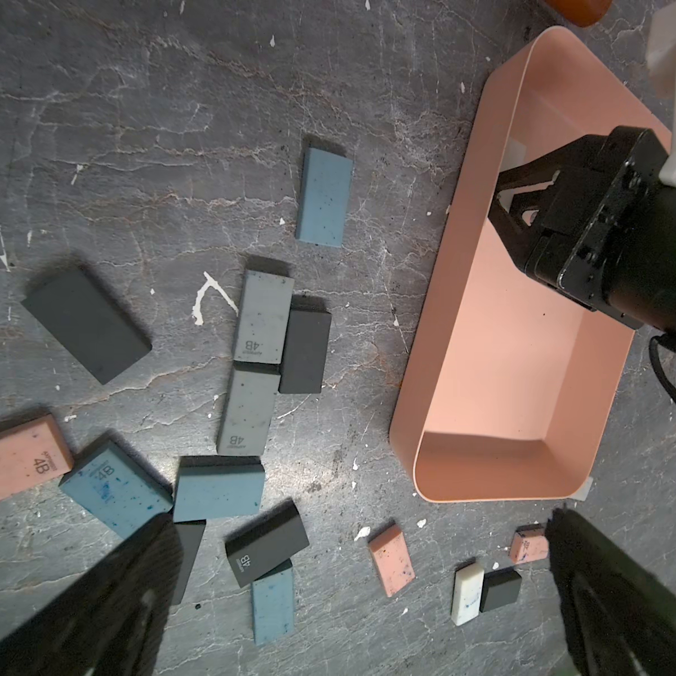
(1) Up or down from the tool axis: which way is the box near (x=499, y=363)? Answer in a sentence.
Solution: For pointing at the box near (x=499, y=363), the required vertical shift in the gripper's frame is down.
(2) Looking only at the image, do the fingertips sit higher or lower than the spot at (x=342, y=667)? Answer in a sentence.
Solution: The fingertips are higher in the image.
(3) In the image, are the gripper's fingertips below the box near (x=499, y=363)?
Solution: Yes.
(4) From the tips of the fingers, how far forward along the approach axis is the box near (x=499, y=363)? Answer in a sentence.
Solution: The box near (x=499, y=363) lies ahead of the gripper tips, along the gripper axis, by 18.3 centimeters.
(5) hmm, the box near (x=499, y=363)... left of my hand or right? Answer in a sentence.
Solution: Relative to my fingers, the box near (x=499, y=363) is on my right.
